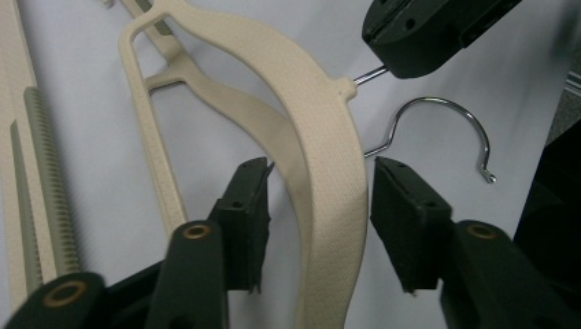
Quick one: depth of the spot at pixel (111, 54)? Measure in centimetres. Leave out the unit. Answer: 15.4
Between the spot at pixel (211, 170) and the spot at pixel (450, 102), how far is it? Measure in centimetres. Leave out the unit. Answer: 12.4
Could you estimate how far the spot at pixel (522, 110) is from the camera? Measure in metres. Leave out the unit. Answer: 0.154
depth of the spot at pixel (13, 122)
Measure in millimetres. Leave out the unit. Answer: 136
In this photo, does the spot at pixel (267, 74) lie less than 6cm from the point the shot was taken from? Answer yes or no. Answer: no
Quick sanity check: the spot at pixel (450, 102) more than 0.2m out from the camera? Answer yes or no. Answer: no
